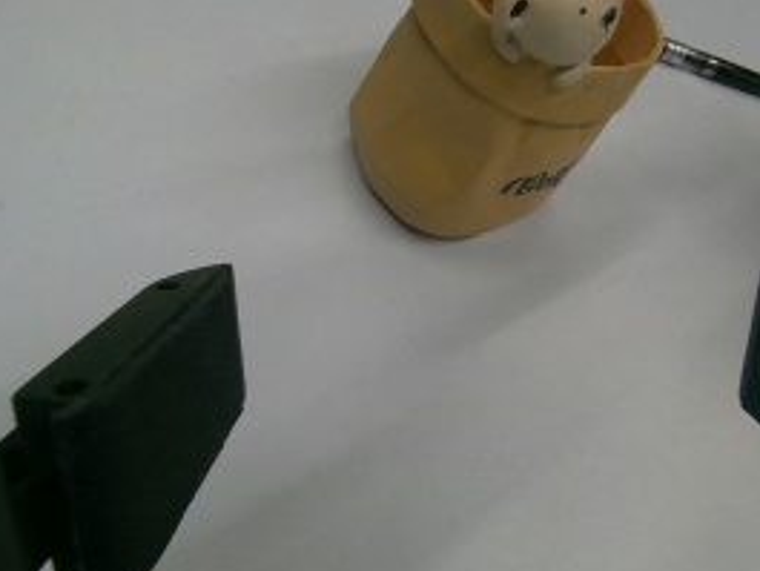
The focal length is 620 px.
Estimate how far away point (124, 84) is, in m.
0.204
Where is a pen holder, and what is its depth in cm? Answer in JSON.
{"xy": [471, 133], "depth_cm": 18.1}
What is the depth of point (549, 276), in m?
0.232
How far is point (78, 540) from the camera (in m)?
0.066
